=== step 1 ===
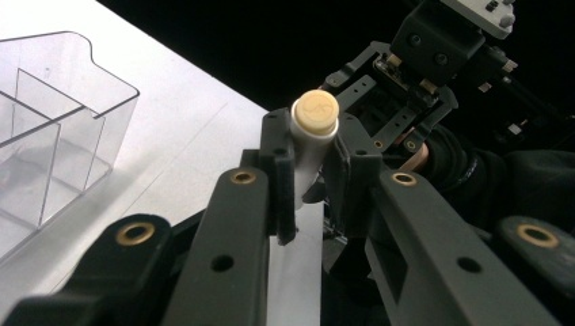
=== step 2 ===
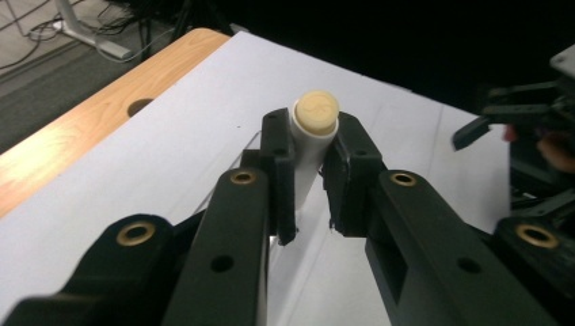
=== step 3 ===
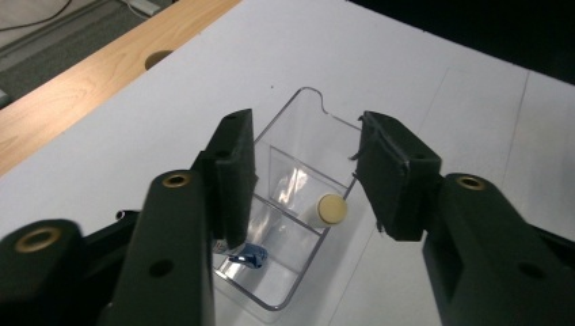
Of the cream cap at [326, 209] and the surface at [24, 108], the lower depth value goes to the cream cap at [326, 209].
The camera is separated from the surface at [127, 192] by 25.7 centimetres.
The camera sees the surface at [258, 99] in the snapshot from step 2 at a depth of 44.8 centimetres.
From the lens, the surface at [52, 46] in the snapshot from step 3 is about 123.2 centimetres away.
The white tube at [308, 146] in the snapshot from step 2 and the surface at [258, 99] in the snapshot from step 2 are 36.4 centimetres apart.
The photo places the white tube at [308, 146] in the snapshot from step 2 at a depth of 9.9 centimetres.
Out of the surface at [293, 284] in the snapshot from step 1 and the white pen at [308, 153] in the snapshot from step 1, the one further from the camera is the surface at [293, 284] in the snapshot from step 1.
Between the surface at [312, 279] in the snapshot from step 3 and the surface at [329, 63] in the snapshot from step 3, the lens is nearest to the surface at [312, 279] in the snapshot from step 3.
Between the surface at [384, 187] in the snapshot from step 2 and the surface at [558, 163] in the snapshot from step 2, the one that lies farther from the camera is the surface at [558, 163] in the snapshot from step 2.
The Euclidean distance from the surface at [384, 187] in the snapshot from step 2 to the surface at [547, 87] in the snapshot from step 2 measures 30.7 centimetres.
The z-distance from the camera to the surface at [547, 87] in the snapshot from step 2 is 27.6 centimetres.
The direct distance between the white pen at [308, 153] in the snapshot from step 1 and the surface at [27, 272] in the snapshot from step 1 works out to 20.0 centimetres.
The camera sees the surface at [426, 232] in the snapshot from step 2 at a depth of 6.1 centimetres.
